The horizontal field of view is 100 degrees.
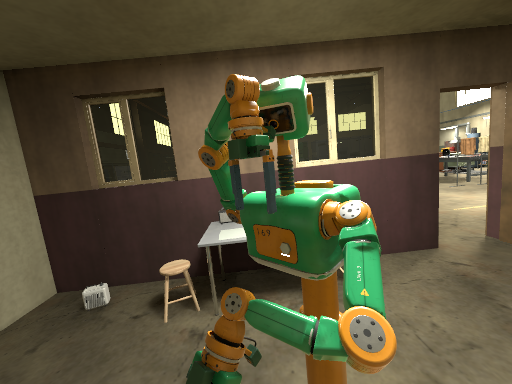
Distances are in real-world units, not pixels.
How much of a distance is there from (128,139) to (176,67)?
3.436 feet

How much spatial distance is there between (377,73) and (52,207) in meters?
4.340

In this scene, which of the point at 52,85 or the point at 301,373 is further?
the point at 52,85

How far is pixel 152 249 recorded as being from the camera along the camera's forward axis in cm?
274.0

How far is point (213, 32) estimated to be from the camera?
2.125m

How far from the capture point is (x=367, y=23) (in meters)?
2.244

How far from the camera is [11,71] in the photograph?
2.413m

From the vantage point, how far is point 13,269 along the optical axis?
230.2cm

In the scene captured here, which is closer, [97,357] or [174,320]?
[97,357]

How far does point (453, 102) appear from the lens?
1197.5 centimetres

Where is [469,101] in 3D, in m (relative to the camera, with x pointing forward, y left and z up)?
(11.223, -11.151, 4.727)

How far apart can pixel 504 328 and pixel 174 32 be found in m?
3.664

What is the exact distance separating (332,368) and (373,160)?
2.533m

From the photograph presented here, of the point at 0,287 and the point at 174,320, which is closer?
the point at 174,320

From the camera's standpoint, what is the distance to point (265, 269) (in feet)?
9.213

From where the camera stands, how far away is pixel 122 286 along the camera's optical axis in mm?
2756

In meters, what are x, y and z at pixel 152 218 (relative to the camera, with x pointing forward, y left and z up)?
(2.689, 1.295, -0.332)

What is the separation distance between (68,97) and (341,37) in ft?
10.526

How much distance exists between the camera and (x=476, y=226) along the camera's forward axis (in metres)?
3.487

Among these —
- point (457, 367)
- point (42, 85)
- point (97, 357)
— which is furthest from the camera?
point (42, 85)

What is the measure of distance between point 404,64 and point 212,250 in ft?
10.742

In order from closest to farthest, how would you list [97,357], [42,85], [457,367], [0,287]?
[457,367]
[97,357]
[0,287]
[42,85]

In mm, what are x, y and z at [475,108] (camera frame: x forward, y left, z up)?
(10884, -11118, 4229)
